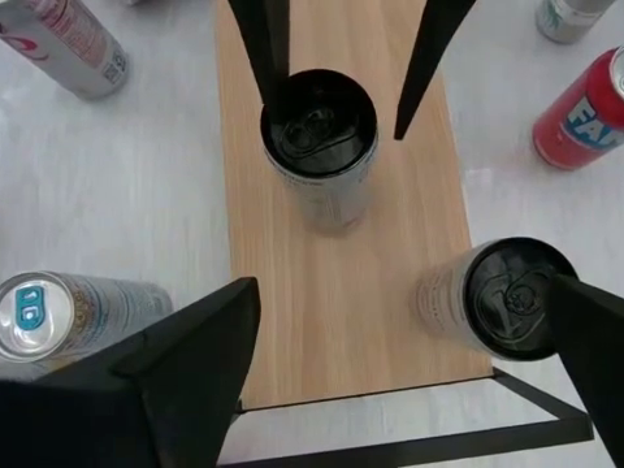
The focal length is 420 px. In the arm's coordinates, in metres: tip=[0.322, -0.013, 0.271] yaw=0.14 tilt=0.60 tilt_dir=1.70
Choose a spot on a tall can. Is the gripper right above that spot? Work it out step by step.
Tall can: pixel (57, 313)
Going straight down, the gripper lands at: (379, 326)
Error right in the image ≈ -0.189 m
Error up in the image ≈ 0.004 m
Image right, in the arm's axes = (cos(yaw), sin(yaw)) = (cos(0.14), sin(0.14)) = (0.990, 0.140)
Image up, in the arm's axes = (-sin(yaw), cos(yaw)) = (-0.140, 0.990)
Move = error right × image right + error up × image up = -0.189 × (0.990, 0.140) + 0.004 × (-0.140, 0.990) = (-0.188, -0.023) m
Goal = tip + move = (0.322, -0.013) + (-0.188, -0.023) = (0.134, -0.036) m
Length of the move = √((-0.188)² + (-0.023)²) = 0.189 m
Lined up (within 0.02 m)? 0.189 ≥ 0.02, so no
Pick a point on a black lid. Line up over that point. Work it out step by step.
Black lid: pixel (514, 268)
Going straight down, the gripper lands at: (379, 326)
Error right in the image ≈ 0.057 m
Error up in the image ≈ 0.021 m
Image right, in the arm's axes = (cos(yaw), sin(yaw)) = (cos(0.14), sin(0.14)) = (0.990, 0.140)
Image up, in the arm's axes = (-sin(yaw), cos(yaw)) = (-0.140, 0.990)
Move = error right × image right + error up × image up = 0.057 × (0.990, 0.140) + 0.021 × (-0.140, 0.990) = (0.053, 0.029) m
Goal = tip + move = (0.322, -0.013) + (0.053, 0.029) = (0.375, 0.016) m
Length of the move = √(0.053² + 0.029²) = 0.060 m
Lined up before the move (within 0.02 m)? 0.060 ≥ 0.02, so no
